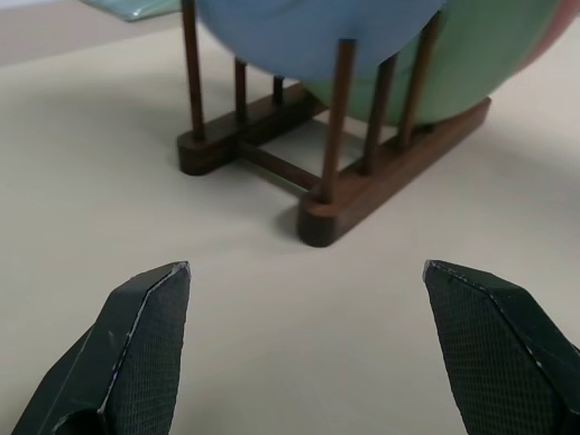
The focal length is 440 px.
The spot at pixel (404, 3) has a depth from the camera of 0.16m.
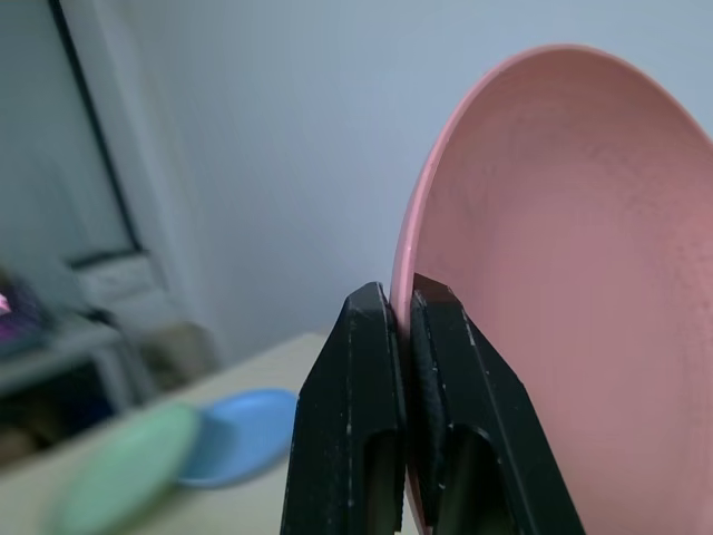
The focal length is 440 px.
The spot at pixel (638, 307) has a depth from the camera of 0.16m.
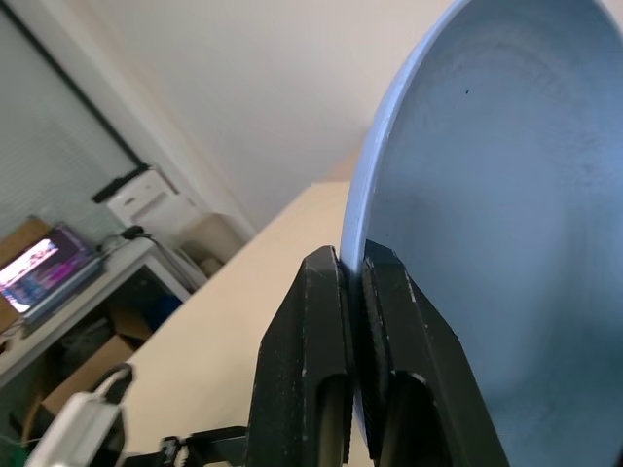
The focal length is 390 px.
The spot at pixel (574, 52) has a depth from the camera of 0.15m.
